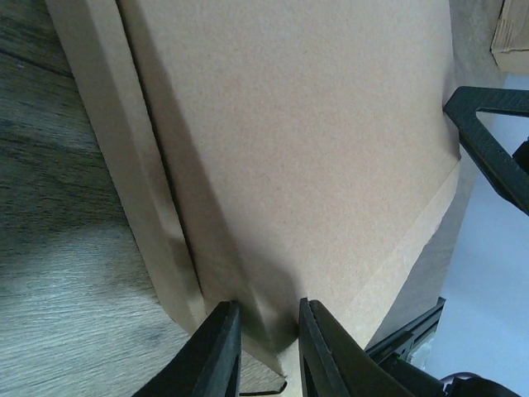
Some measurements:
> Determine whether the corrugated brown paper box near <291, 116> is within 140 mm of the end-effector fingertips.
yes
